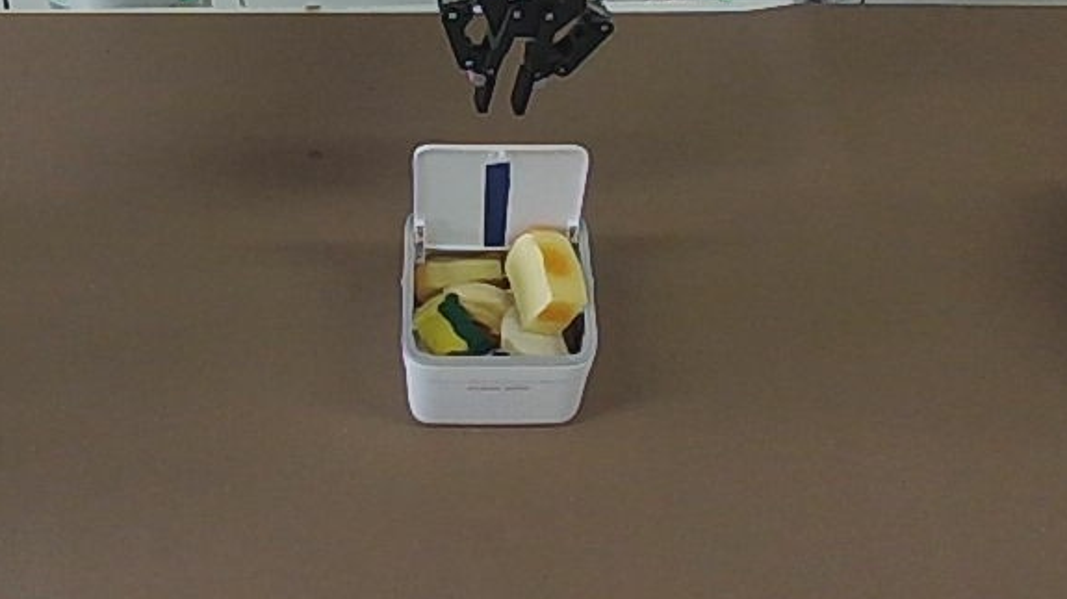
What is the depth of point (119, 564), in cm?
88.1
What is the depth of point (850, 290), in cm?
104.2
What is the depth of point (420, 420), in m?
0.95
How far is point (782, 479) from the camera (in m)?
0.93
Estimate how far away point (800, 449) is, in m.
0.95
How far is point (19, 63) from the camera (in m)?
1.19
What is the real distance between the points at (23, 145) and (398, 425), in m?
0.48
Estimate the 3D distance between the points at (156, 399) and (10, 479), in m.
0.13
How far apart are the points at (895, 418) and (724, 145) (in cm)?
32.1
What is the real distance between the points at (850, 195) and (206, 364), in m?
0.63
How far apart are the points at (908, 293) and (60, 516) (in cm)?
75.6
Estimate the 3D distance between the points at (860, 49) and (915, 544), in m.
0.55
